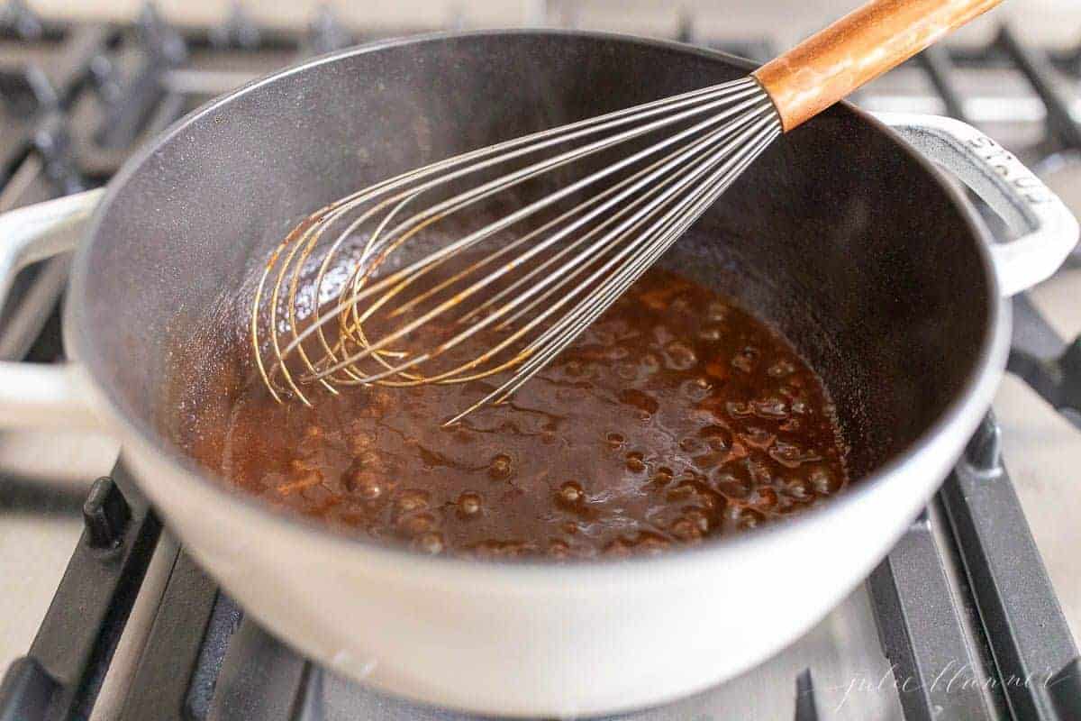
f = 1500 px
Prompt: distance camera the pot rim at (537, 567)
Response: I'd say 0.364 m.

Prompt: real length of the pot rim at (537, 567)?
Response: Maybe 0.235 m.

